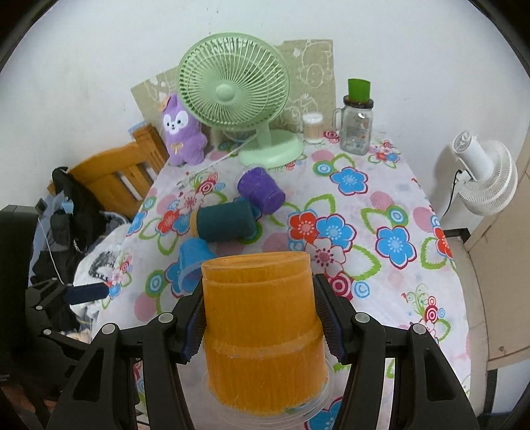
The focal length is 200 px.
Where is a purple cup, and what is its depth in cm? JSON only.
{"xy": [254, 185], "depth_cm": 36.3}
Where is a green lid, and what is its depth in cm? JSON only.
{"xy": [357, 87], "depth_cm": 33.0}
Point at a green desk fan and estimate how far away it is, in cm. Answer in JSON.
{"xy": [232, 78], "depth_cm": 27.2}
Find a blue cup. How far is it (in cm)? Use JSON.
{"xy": [194, 253], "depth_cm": 29.3}
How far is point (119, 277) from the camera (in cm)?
36.4
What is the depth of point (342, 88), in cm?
44.0
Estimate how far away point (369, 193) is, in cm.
37.5
